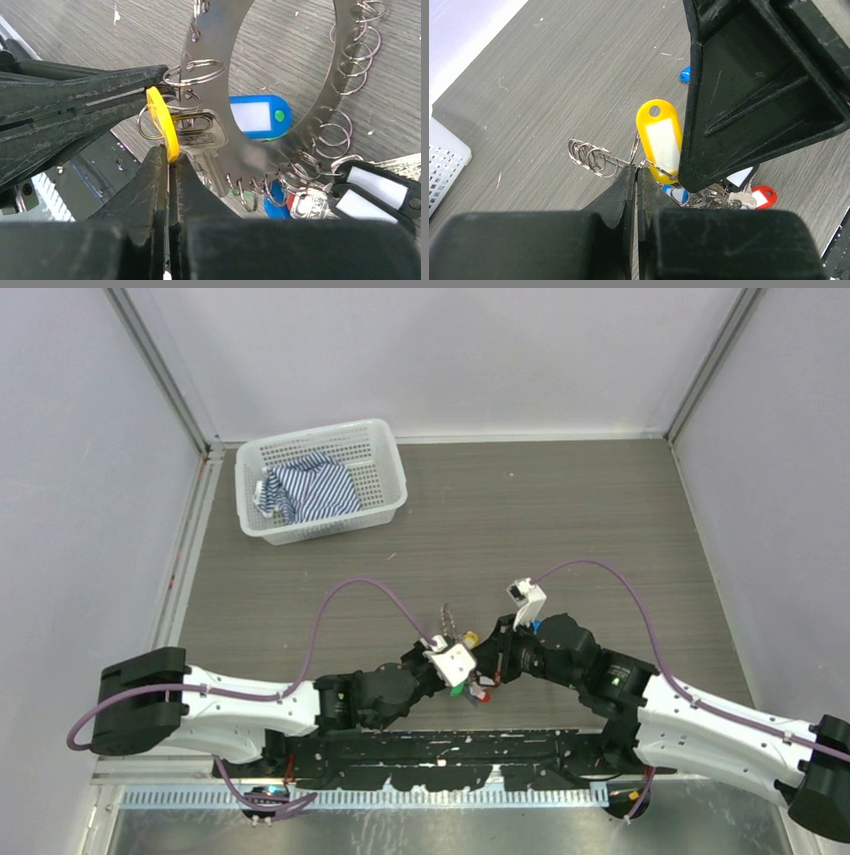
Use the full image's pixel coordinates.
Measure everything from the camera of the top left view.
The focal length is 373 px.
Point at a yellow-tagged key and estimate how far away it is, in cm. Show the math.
Pixel: (162, 118)
Opposite edges: (150, 88), (177, 158)
Span in the image = sqrt((177 - 150)^2 + (158 - 88)^2) = 75 px
Physical span ≈ 2.8 cm
Depth = focal length * physical span / span in the image = 373 * 2.8 / 75 = 13.9 cm
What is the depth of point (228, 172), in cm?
17.7
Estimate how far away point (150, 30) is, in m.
0.35
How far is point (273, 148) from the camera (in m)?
0.20
